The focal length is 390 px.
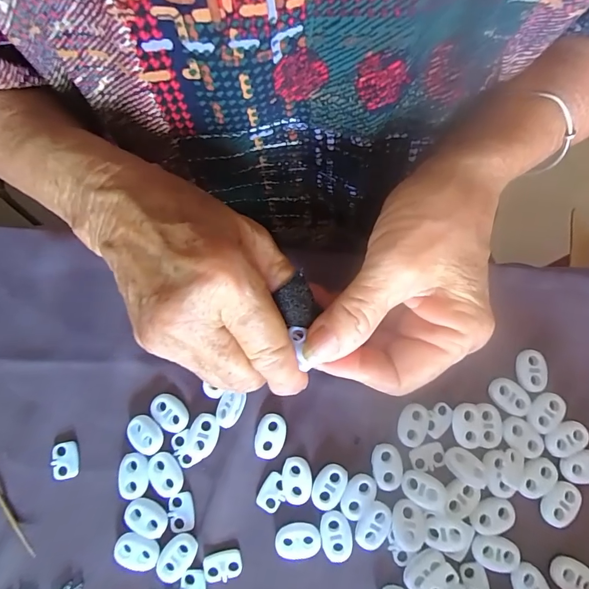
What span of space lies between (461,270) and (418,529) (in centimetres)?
13.0

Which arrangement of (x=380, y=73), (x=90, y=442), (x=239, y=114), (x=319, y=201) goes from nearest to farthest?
(x=380, y=73) < (x=239, y=114) < (x=90, y=442) < (x=319, y=201)

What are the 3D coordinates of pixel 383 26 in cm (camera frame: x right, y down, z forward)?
(3.5, -10.5, 15.3)

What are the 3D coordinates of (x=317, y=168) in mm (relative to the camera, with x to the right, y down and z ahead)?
(13, -75, 232)

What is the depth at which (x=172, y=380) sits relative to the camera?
0.220 m

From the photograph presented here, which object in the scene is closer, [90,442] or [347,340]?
[347,340]

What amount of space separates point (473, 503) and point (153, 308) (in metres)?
0.182

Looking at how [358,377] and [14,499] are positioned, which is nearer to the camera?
[358,377]

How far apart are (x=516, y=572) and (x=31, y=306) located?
0.299m

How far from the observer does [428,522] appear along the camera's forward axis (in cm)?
19.4

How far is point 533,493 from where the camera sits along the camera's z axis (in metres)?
0.196

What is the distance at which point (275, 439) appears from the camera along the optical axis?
20.6 centimetres

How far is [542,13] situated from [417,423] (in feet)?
0.676

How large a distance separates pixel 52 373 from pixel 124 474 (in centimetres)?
7.1

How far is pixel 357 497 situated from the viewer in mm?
198

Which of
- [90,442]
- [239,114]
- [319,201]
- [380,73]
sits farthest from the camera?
[319,201]

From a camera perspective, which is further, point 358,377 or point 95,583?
point 95,583

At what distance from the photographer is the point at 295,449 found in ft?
0.680

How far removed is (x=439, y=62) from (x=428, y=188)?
5.6cm

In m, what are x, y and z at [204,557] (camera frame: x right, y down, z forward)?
(-0.045, 0.132, 0.196)

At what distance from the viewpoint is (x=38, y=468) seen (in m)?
0.207

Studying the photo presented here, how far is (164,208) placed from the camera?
163 mm

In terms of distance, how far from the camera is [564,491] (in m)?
0.196
